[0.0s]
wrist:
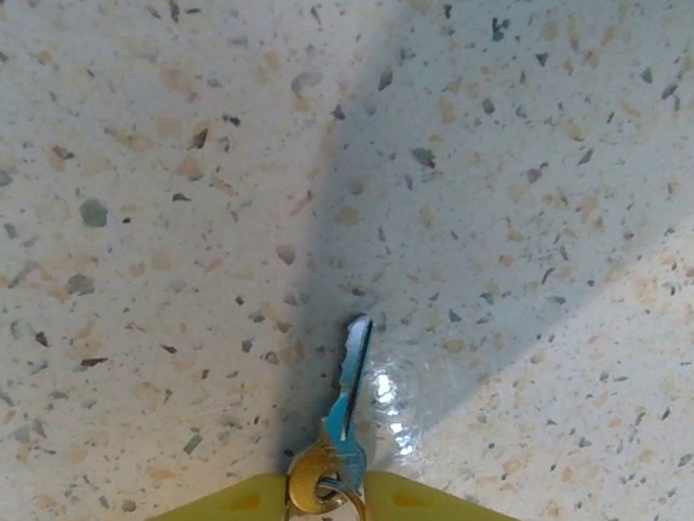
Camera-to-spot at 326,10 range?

Roughly 3.2 in.

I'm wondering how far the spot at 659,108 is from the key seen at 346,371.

approx 2.9 in

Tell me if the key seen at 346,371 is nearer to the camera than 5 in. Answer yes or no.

yes

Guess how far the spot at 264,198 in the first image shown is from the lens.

I'd estimate 3.3 in.

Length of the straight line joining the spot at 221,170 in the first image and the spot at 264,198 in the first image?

0.3 in

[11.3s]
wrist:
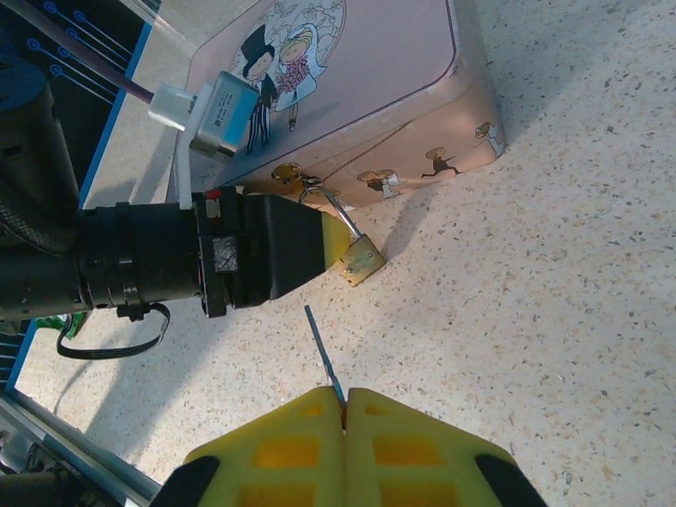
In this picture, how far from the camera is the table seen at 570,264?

Approximately 8.7 in.

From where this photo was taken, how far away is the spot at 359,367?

Maybe 10.9 in.

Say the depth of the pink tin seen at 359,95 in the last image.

Close to 9.2 in.

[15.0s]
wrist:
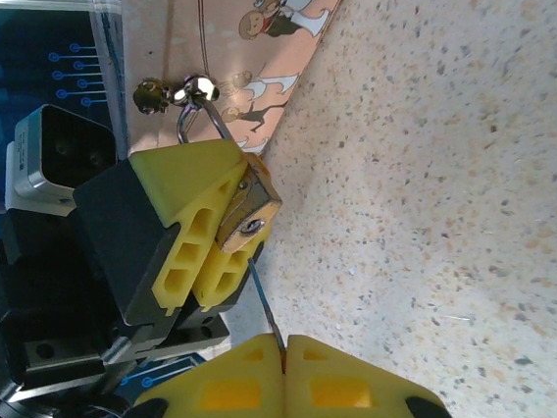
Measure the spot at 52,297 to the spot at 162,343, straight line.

I'd say 1.7 in.

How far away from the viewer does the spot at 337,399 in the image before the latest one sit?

Roughly 3.3 in.

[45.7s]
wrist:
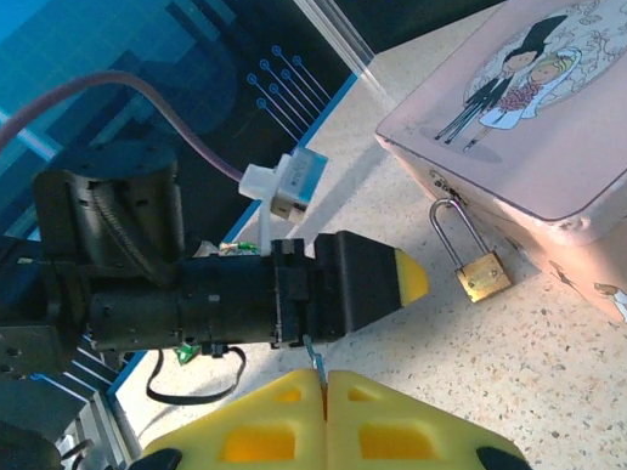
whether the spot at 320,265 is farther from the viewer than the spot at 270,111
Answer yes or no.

no

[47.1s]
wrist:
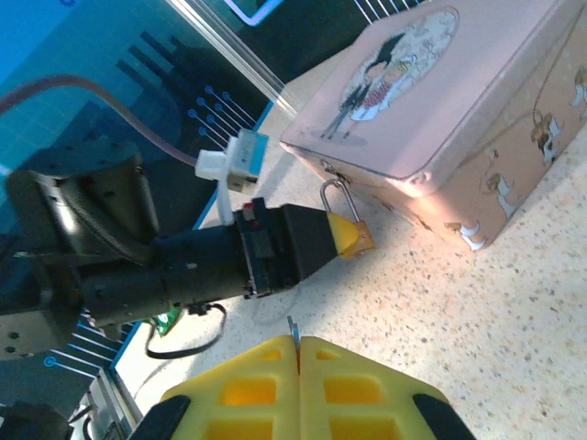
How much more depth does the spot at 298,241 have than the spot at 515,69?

2.5 in.

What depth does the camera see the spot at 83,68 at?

Somewhere near 26.5 in.

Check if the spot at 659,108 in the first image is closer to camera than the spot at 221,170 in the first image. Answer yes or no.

no

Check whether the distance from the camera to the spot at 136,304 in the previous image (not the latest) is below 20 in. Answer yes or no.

yes

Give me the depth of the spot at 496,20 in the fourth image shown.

Around 15.5 in.

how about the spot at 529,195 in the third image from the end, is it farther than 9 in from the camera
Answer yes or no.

no

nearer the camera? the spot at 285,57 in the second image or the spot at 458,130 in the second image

The spot at 458,130 in the second image, it seems.

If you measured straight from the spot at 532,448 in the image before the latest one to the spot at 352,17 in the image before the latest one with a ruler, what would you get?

Roughly 31.3 in in a straight line.

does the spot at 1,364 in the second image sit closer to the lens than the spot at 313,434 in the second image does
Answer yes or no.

no

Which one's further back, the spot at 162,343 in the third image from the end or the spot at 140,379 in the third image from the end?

The spot at 140,379 in the third image from the end, I'd say.

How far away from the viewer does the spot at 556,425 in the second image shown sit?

8.0 in.

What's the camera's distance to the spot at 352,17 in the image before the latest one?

The depth is 33.6 in.

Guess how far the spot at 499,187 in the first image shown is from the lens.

3.7 in, roughly.

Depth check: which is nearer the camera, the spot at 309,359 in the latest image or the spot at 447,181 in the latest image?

Should be the spot at 309,359 in the latest image.

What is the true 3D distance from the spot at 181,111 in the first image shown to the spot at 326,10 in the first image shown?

My estimate is 1.0 in.

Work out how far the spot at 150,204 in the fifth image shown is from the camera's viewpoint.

9.0 in.

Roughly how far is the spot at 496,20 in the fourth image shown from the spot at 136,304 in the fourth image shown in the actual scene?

My estimate is 14.1 in.

